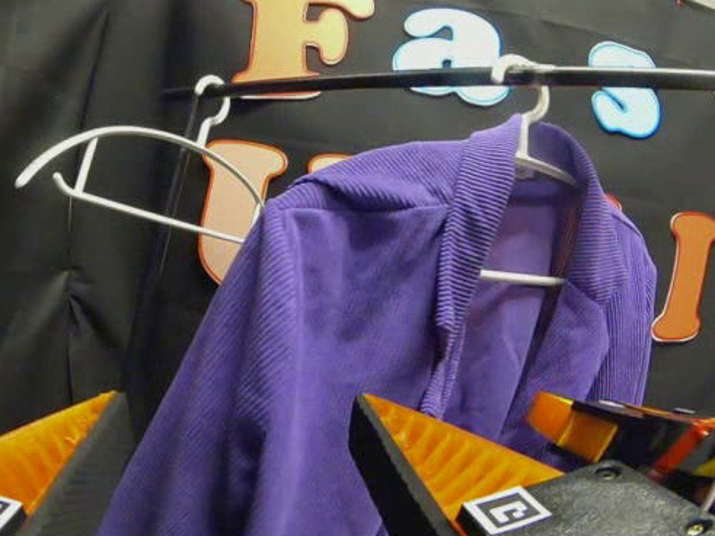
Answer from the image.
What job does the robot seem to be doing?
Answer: It seems to be handling clothing on a hanging rail.
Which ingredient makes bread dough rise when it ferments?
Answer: Yeast
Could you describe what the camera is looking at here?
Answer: A purple ribbed jacket hangs on a white hanger from a dark rail, with an empty white hanger to its left. Behind it is a black fabric backdrop decorated with large orange and light blue letters. Orange and black gripper parts show along the bottom edge.
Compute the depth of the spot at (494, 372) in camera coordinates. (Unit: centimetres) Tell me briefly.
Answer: The range from the camera to the spot at (494, 372) is 31.5 centimetres.
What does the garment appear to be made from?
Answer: It looks like it is made of corduroy.
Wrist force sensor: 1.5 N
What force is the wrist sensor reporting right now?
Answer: The wrist sensor is reporting 1.5 N.
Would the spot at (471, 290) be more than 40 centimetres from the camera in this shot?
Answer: nope
